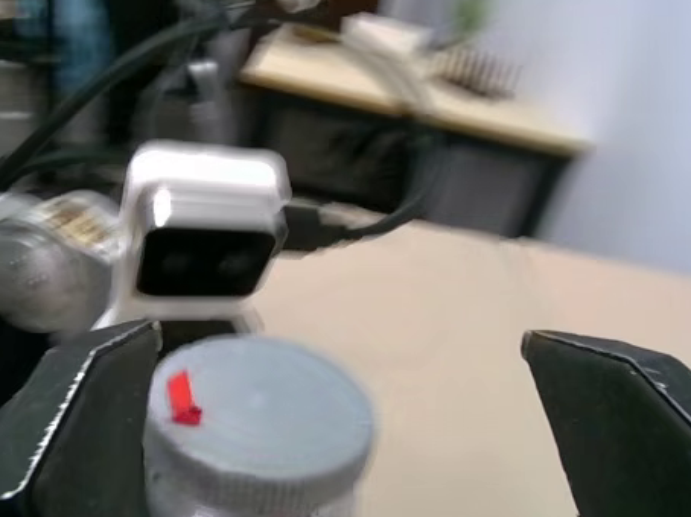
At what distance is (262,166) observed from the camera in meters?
0.186

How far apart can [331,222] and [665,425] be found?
0.502ft

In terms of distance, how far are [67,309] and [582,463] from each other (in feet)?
0.792

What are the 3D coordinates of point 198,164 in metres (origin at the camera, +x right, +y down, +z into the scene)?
(-0.043, -0.028, 0.176)

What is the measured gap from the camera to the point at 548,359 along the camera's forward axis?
98 millimetres

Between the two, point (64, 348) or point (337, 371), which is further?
point (337, 371)

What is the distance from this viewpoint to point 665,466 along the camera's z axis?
0.071 meters

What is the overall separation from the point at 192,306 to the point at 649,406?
0.157 meters

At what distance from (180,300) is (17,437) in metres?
0.140

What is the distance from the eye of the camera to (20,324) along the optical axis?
0.274m

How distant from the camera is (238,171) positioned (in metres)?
0.181

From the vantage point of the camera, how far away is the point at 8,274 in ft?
0.832

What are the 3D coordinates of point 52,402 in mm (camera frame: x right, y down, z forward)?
(-33, 16, 64)

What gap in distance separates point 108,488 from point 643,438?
6.6 cm

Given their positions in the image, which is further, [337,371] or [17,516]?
[337,371]

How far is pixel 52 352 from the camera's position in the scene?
74 millimetres

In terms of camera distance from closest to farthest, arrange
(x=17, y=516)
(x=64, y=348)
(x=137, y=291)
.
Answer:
(x=17, y=516) → (x=64, y=348) → (x=137, y=291)

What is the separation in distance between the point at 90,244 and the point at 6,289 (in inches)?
1.77

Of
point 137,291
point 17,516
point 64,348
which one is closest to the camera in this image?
point 17,516

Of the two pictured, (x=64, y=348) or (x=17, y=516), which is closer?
(x=17, y=516)

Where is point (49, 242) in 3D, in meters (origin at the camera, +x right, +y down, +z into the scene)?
(-0.128, -0.007, 0.252)

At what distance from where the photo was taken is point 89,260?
0.256 metres

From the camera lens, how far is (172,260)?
0.591ft
